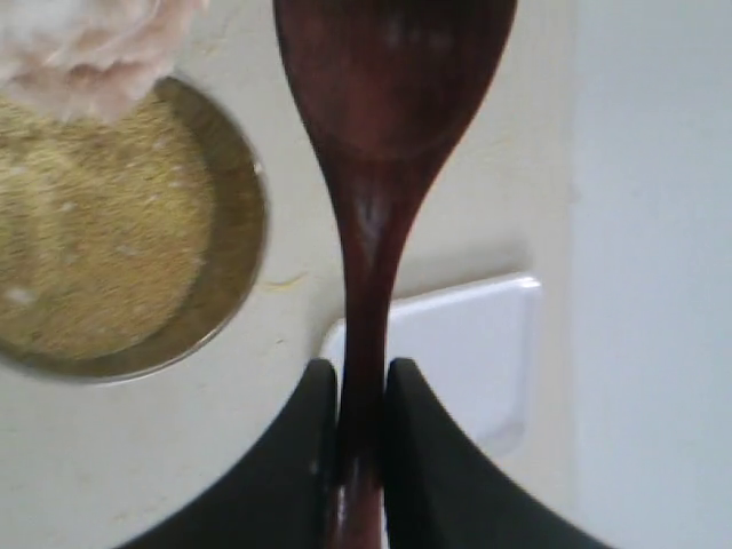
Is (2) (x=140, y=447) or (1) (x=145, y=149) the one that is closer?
(1) (x=145, y=149)

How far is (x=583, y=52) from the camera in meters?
0.511

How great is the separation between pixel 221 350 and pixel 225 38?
0.592 feet

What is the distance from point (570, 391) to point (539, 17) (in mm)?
407

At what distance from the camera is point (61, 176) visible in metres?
0.231

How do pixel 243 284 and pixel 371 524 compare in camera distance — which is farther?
pixel 243 284

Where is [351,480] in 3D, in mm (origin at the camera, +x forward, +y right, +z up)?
(103, -2, -42)

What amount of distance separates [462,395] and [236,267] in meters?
0.311

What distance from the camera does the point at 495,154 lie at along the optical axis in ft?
1.562

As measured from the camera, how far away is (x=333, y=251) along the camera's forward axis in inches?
15.17

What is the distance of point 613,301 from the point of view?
56.9 centimetres

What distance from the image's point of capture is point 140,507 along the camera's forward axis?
33.7cm

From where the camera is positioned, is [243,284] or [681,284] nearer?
[243,284]

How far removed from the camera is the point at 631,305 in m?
0.556

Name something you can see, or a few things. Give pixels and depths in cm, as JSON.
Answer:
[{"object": "wooden spoon", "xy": [389, 80], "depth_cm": 9.9}]

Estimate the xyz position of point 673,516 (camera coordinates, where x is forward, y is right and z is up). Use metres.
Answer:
(0.589, 0.320, -0.275)

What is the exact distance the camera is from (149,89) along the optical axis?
24.4 centimetres
